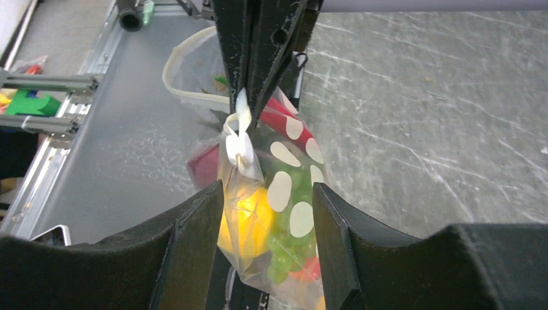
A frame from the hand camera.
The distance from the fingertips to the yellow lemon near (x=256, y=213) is five centimetres.
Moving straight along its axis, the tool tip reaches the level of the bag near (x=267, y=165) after five centimetres.
